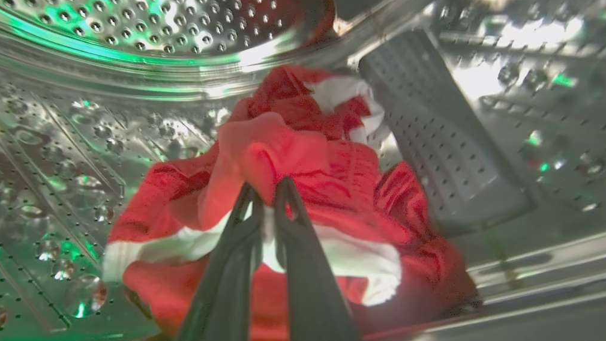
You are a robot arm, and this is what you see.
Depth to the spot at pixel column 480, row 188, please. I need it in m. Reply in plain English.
Somewhere near 0.21 m.
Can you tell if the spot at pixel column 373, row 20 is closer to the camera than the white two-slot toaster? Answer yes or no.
I don't see any white two-slot toaster in this image.
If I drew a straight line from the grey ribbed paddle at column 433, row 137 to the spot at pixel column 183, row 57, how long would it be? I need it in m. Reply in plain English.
Estimated: 0.27 m.
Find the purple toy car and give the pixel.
I don't see the purple toy car anywhere in the frame.
